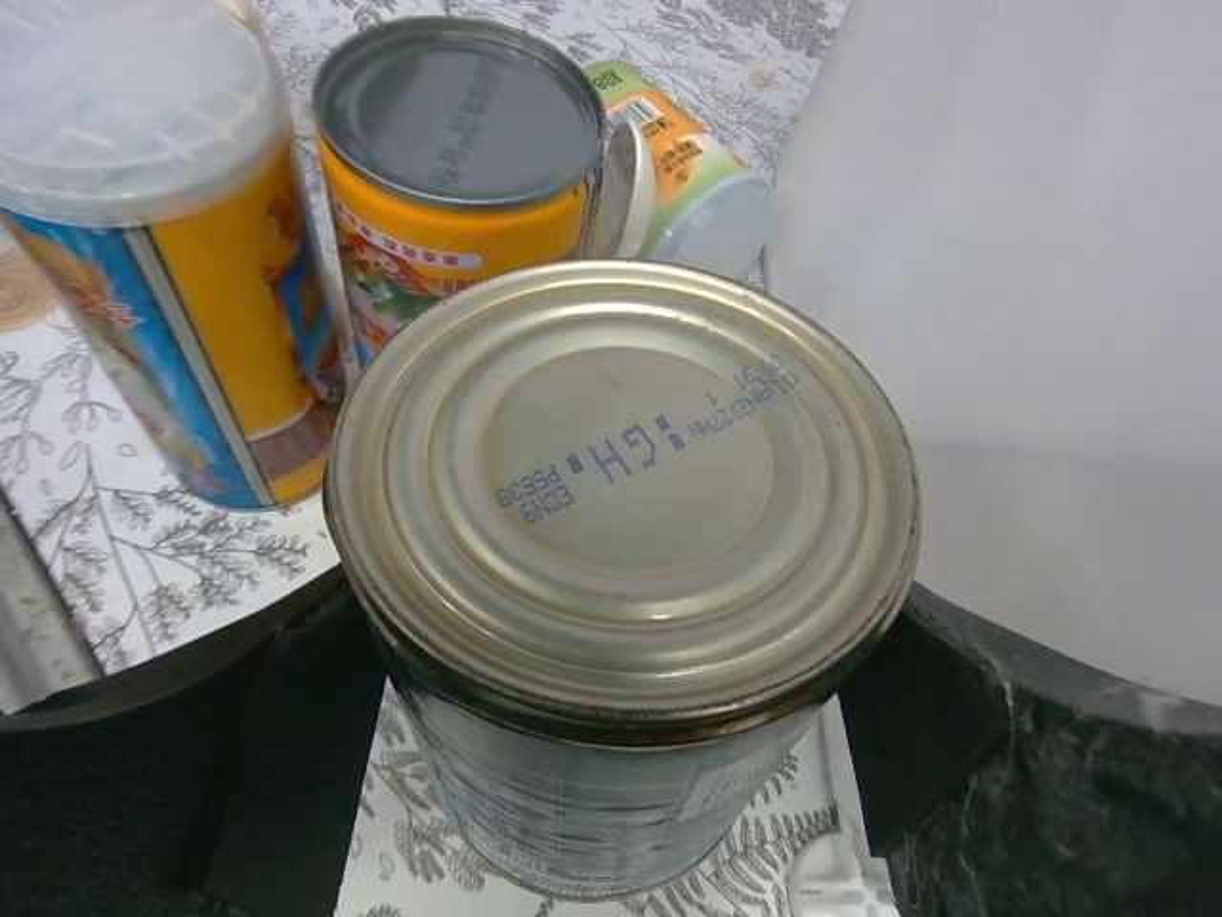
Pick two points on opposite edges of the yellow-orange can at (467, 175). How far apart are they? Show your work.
Actual span ~ 6.1 cm
Endpoints: (331, 201), (603, 151)
Apparent span = sqrt((603 - 331)**2 + (201 - 151)**2) = 277 px
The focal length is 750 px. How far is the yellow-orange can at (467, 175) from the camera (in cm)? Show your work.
Depth = focal length * actual span / apparent span = 750 * 6.1 / 277 = 16.5 cm
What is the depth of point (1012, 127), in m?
0.183
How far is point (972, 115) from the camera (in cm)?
20.0
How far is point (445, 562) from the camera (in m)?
0.090
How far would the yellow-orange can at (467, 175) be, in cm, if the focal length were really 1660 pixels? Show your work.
Depth = focal length * actual span / apparent span = 1660 * 6.1 / 277 = 36.6 cm
